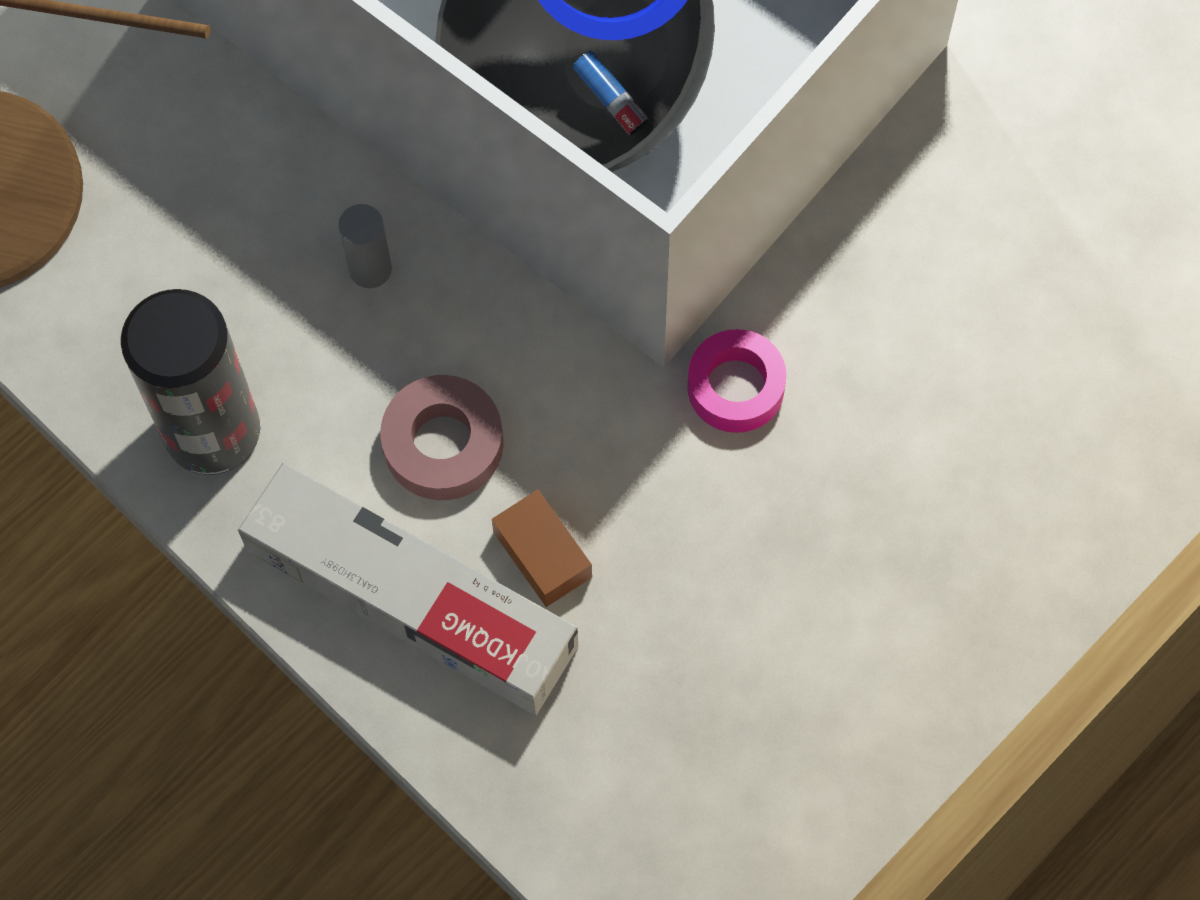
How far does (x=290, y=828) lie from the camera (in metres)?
2.062

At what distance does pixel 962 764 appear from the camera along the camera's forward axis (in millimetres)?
1322

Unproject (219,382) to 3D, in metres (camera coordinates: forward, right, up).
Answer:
(1.279, -0.191, 0.034)

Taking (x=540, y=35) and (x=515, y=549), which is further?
(x=540, y=35)

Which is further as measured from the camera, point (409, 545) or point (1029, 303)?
point (1029, 303)

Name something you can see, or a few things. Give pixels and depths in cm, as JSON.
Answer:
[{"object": "battery", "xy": [610, 92], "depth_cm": 140.2}]

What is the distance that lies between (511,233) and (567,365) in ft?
0.258

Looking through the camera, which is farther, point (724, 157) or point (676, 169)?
point (676, 169)

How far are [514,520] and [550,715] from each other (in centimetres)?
10.4

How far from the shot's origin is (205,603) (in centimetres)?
213.0

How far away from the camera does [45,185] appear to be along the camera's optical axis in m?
1.427

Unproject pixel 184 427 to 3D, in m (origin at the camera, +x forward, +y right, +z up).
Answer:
(1.310, -0.213, 0.012)

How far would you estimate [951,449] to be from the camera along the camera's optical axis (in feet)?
4.537

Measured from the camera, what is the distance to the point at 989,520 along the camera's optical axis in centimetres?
136.9

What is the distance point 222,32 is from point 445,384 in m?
0.263

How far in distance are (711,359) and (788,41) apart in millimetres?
211

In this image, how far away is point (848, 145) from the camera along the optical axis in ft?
4.683

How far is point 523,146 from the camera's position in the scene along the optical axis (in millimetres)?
1285
